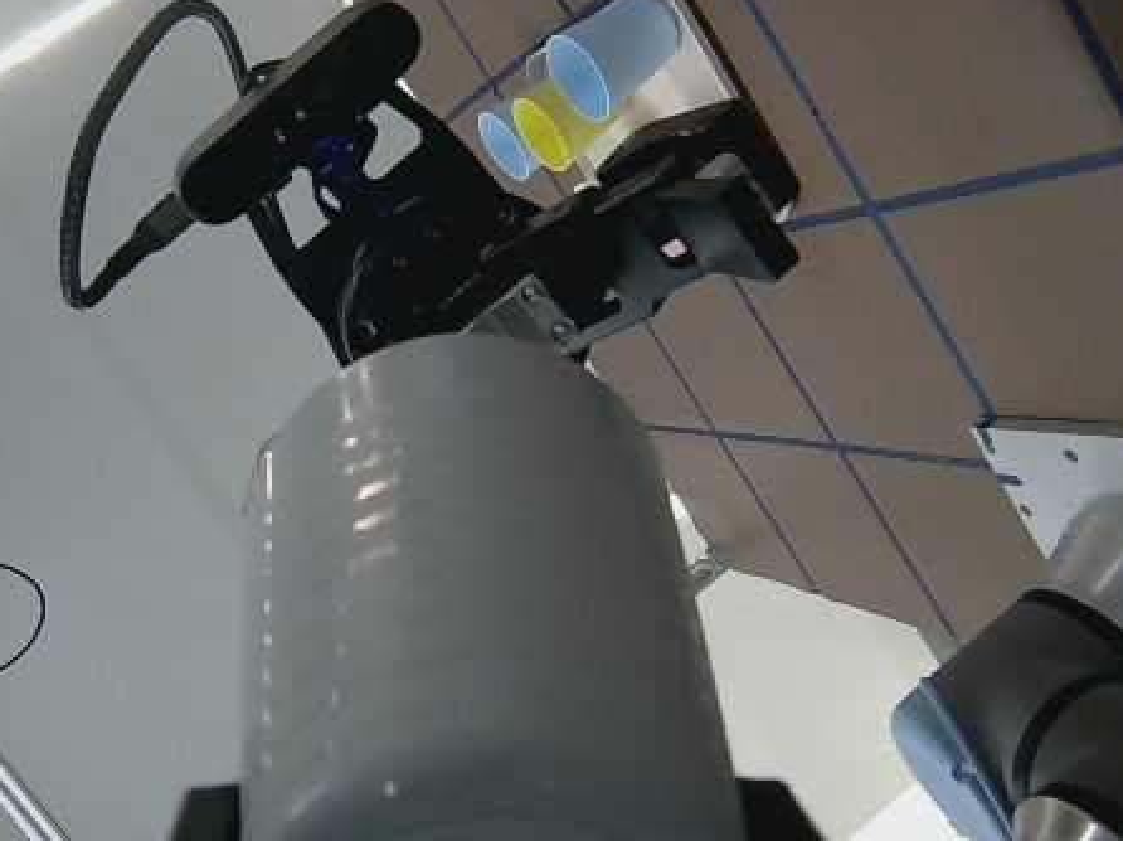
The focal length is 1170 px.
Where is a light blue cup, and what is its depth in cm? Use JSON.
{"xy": [608, 54], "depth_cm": 89.3}
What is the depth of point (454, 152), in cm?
34.2
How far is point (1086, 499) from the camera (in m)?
0.836
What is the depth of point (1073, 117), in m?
0.654
